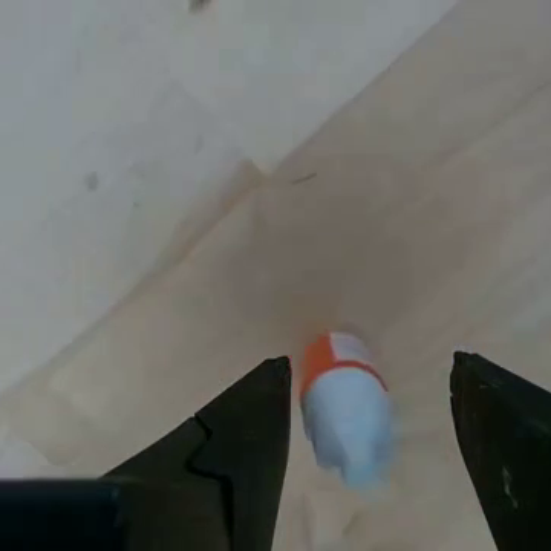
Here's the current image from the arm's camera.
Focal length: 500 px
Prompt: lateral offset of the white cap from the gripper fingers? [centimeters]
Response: left 0.6

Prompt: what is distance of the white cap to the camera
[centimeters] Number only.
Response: 9.4

